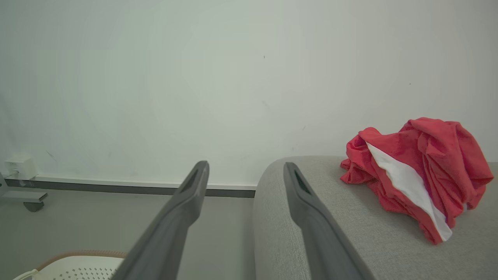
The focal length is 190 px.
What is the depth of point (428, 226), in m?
0.25
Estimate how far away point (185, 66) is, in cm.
65.3
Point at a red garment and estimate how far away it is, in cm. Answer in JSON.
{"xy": [433, 149], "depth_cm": 23.8}
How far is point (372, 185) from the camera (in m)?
0.36
